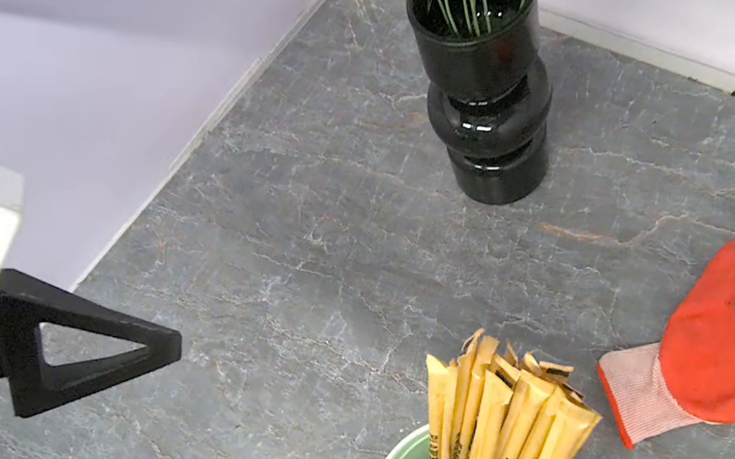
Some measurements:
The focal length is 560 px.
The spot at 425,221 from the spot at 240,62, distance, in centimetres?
about 32.4 cm
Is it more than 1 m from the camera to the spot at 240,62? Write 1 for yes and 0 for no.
0
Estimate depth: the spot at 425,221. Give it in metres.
about 0.542 m
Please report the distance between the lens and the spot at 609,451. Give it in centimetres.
about 38.6 cm
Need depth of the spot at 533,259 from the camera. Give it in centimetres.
about 48.6 cm
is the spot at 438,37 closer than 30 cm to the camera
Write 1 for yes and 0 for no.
0
